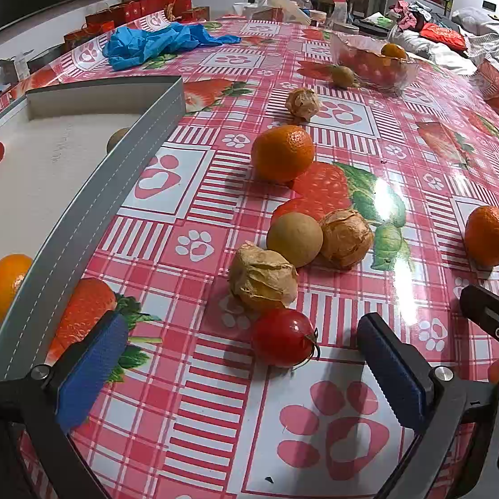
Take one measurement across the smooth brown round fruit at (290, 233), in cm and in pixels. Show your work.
Real size ≈ 2.4 cm
Opposite edges: (273, 222), (318, 252)
Size in pixels = √((318 - 273)² + (252 - 222)²) = 54 px
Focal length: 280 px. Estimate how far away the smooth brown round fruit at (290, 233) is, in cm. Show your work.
Distance from the camera = focal length × real size / size in pixels = 280 × 2.4 / 54 = 12.4 cm
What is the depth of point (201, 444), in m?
0.084
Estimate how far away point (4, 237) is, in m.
0.134
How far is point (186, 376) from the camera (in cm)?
10.1
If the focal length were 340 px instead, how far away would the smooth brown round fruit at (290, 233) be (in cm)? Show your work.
Distance from the camera = focal length × real size / size in pixels = 340 × 2.4 / 54 = 15.1 cm
